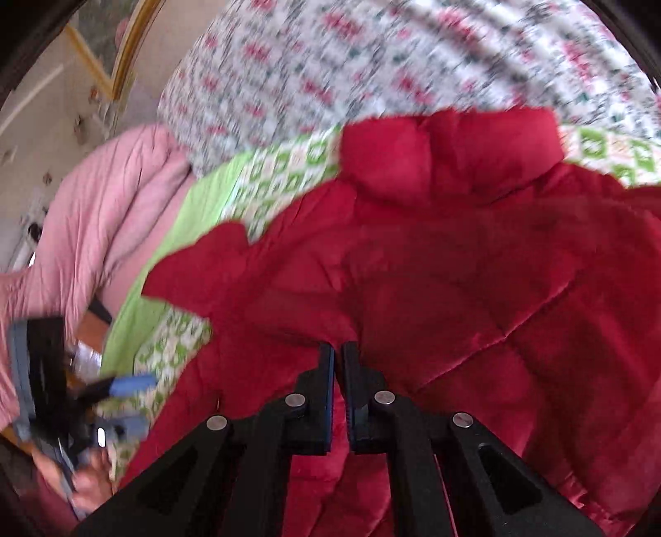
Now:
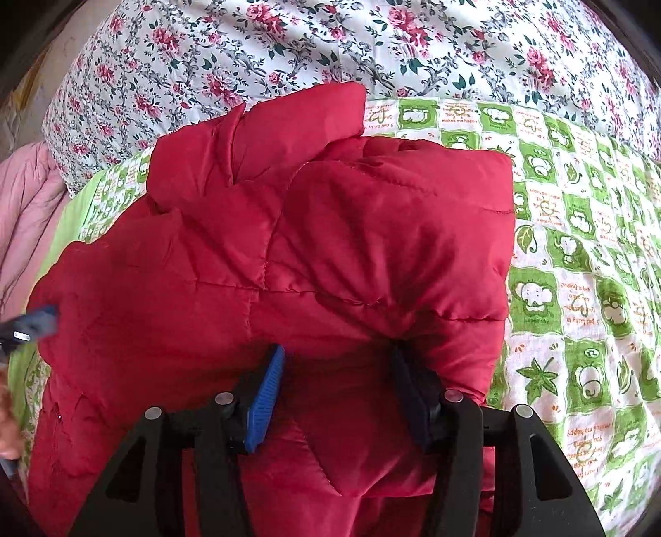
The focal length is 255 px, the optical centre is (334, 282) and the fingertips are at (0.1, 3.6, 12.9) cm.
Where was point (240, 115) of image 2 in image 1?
[457, 118]
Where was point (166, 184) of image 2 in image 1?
[382, 172]
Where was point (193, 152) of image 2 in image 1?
[408, 146]
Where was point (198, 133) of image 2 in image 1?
[409, 127]
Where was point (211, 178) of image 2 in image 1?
[438, 177]
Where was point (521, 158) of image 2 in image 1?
out of view
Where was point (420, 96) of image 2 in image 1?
[587, 124]
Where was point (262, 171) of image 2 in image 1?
[499, 181]
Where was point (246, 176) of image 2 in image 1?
[483, 183]
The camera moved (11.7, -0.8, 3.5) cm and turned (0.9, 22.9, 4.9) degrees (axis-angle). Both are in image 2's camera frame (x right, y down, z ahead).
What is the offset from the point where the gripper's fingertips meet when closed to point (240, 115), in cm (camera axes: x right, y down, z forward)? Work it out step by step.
Same point in image 1: (457, 118)
Lens distortion: too large to triangulate
Depth by eye ≈ 19.9 cm
Right of the camera ≈ -9.4 cm
Down from the camera ≈ -16.5 cm
From the fingertips = (right, down, depth) − fingertips = (-9.4, -16.5, 19.9) − (0.1, 3.6, 12.9) = (-9.5, -20.1, 7.0) cm
Between the fingers? no
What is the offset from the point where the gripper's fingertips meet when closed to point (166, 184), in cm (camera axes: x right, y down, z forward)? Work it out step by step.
Same point in image 1: (382, 172)
Lens distortion: too large to triangulate
Depth by eye ≈ 21.1 cm
Right of the camera ≈ -17.8 cm
Down from the camera ≈ -10.4 cm
From the fingertips = (right, down, depth) − fingertips = (-17.8, -10.4, 21.1) − (0.1, 3.6, 12.9) = (-17.9, -14.0, 8.2) cm
Between the fingers? no
